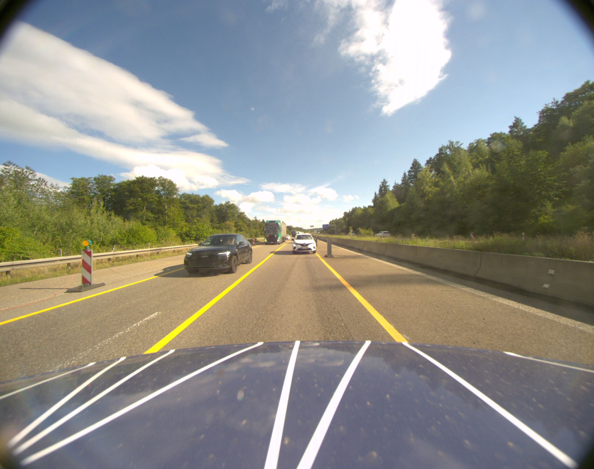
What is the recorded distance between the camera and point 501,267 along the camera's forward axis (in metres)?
5.74

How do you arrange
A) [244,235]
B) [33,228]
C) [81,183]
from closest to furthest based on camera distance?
1. [33,228]
2. [244,235]
3. [81,183]

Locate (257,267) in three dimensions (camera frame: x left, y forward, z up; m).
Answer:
(2.15, 10.88, -1.58)

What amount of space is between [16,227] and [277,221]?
25821 mm

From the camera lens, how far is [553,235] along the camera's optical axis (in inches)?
887

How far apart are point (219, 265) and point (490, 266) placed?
8.72m

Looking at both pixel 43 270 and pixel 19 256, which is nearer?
pixel 43 270

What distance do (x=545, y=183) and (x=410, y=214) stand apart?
83.9 ft

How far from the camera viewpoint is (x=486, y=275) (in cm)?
613

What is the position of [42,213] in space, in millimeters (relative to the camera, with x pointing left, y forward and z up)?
(26203, 21337, 2358)

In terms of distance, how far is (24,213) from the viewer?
19.8m

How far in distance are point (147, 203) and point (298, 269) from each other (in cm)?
8204

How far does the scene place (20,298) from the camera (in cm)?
593

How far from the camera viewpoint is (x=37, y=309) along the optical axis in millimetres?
5085

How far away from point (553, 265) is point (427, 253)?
164 inches

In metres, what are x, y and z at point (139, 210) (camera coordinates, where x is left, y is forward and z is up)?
(53.20, 69.92, 8.79)

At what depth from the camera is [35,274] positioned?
8174 millimetres

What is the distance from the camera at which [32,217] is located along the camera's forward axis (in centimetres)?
2049

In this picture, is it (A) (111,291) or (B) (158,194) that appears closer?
(A) (111,291)

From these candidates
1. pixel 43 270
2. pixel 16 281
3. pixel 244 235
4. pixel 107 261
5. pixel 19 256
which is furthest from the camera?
pixel 244 235

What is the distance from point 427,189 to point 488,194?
11200 millimetres

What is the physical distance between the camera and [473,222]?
29.3 meters

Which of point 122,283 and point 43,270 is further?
point 43,270
